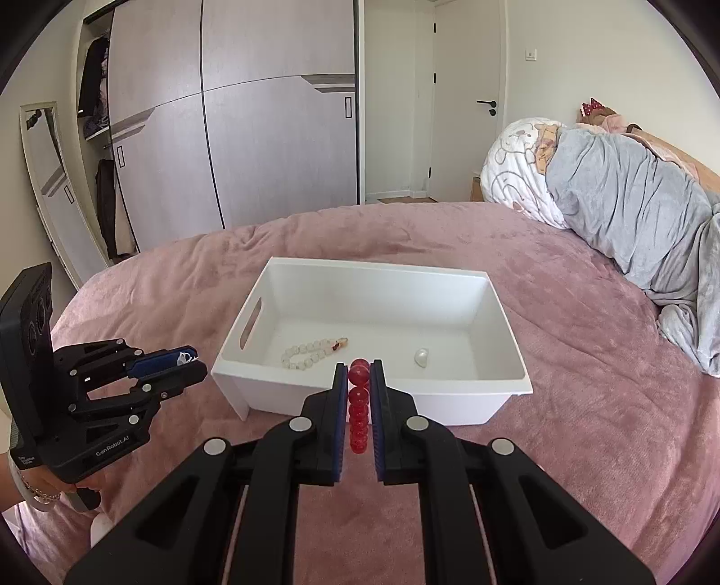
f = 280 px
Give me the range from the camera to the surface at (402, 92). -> 1.897 m.
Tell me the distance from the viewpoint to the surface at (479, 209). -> 0.722 m.
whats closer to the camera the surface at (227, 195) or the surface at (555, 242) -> The surface at (555, 242).
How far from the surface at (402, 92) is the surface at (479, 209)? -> 1.931 m.
